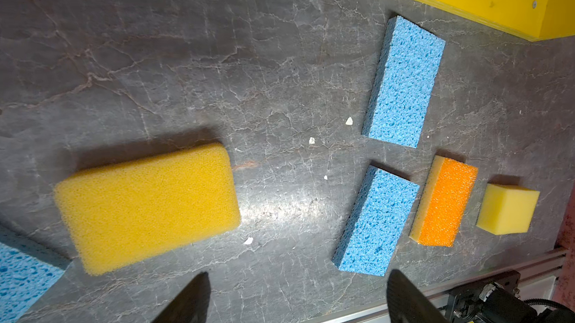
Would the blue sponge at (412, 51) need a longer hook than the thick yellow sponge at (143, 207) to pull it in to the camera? yes
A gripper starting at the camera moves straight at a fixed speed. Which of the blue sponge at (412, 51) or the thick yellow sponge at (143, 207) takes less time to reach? the thick yellow sponge
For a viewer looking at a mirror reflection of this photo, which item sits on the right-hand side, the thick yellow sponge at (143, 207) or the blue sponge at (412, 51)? the thick yellow sponge
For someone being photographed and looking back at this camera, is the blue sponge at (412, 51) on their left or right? left
